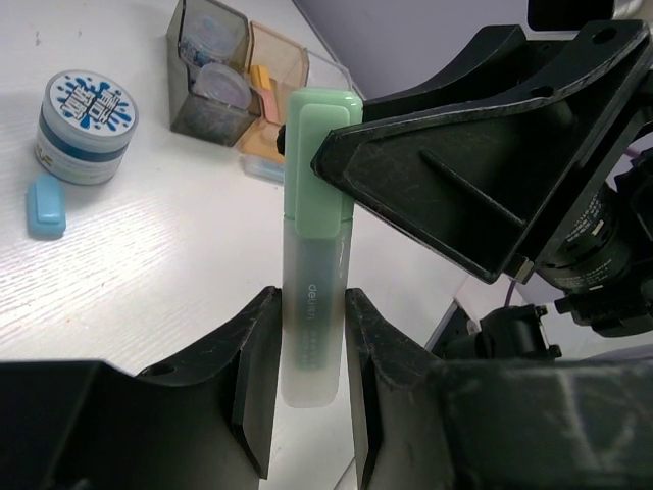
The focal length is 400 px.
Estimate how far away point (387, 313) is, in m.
0.517
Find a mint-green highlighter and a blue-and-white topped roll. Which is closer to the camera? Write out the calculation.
Mint-green highlighter: at (318, 213), depth ≈ 13.0 cm
Blue-and-white topped roll: at (89, 114), depth ≈ 29.4 cm
Depths: 13.0 < 29.4
Closer: mint-green highlighter
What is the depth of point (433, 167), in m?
0.127
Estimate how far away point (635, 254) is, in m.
0.219
